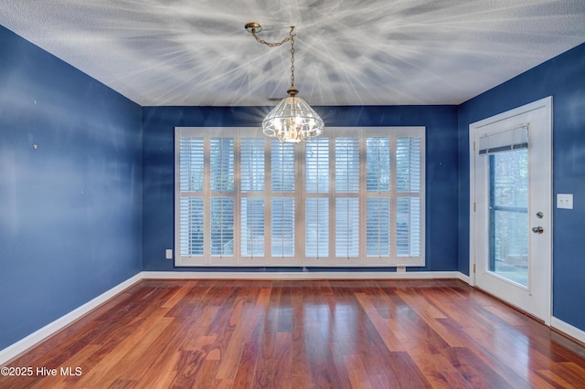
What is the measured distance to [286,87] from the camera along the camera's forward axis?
3348mm

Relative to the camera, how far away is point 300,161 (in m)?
4.02

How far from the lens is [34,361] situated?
214 centimetres

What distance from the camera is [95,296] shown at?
313cm

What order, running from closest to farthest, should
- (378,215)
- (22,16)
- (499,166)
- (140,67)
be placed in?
(22,16), (140,67), (499,166), (378,215)

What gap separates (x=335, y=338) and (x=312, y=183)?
2.06 m

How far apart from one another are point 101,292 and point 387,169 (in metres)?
3.76

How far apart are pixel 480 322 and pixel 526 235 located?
1000mm

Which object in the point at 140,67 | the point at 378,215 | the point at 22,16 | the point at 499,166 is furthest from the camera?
the point at 378,215

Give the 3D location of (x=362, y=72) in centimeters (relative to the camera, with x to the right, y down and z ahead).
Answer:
(70, -122, 293)

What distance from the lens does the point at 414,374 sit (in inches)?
77.8

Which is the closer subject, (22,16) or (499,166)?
(22,16)

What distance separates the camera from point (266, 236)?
13.2 feet

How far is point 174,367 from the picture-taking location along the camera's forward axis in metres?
2.07

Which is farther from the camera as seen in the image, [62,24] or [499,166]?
[499,166]

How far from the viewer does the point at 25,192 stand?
230cm

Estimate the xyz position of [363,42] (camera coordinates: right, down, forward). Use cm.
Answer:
(57, -122, 235)

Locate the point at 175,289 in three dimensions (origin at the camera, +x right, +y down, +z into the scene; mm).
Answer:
(-1464, 1188, 3688)

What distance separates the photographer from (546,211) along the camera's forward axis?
2.69 m

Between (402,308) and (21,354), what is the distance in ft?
10.9

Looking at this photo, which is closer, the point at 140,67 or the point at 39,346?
the point at 39,346

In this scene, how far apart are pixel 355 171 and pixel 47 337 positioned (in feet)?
11.9

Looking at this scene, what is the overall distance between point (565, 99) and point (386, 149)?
6.04 ft
